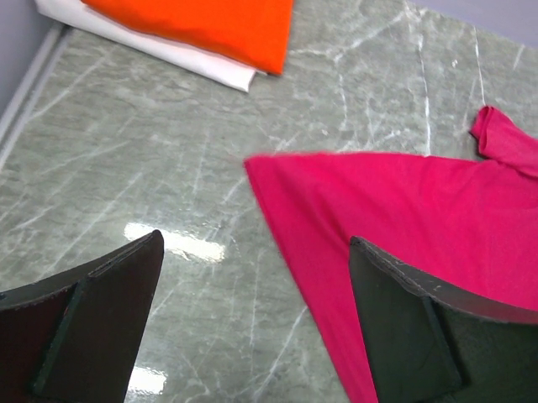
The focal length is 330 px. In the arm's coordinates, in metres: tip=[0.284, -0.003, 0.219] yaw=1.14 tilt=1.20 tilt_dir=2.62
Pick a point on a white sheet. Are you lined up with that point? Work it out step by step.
White sheet: at (73, 13)
Going straight down, the gripper lands at: (220, 280)
Error right in the picture ≈ -0.186 m
Error up in the picture ≈ 0.291 m
Picture right, in the arm's axes = (cos(yaw), sin(yaw)) = (cos(1.14), sin(1.14)) = (0.418, 0.909)
Picture up, in the arm's axes = (-sin(yaw), cos(yaw)) = (-0.909, 0.418)
Move = error right × picture right + error up × picture up = -0.186 × (0.418, 0.909) + 0.291 × (-0.909, 0.418) = (-0.342, -0.047) m
New position = tip + move = (0.284, -0.003) + (-0.342, -0.047) = (-0.058, -0.050) m
Distance to move = √((-0.342)² + (-0.047)²) = 0.345 m
Lined up (within 0.02 m)? 0.345 ≥ 0.02, so no
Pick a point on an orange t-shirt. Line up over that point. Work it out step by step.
Orange t-shirt: at (247, 31)
Going straight down, the gripper lands at: (220, 280)
Error right in the picture ≈ 0.012 m
Error up in the picture ≈ 0.278 m
Picture right, in the arm's axes = (cos(yaw), sin(yaw)) = (cos(1.14), sin(1.14)) = (0.418, 0.909)
Picture up, in the arm's axes = (-sin(yaw), cos(yaw)) = (-0.909, 0.418)
Move = error right × picture right + error up × picture up = 0.012 × (0.418, 0.909) + 0.278 × (-0.909, 0.418) = (-0.248, 0.127) m
New position = tip + move = (0.284, -0.003) + (-0.248, 0.127) = (0.036, 0.124) m
Distance to move = √((-0.248)² + 0.127²) = 0.279 m
Lined up before moving (within 0.02 m)? 0.279 ≥ 0.02, so no
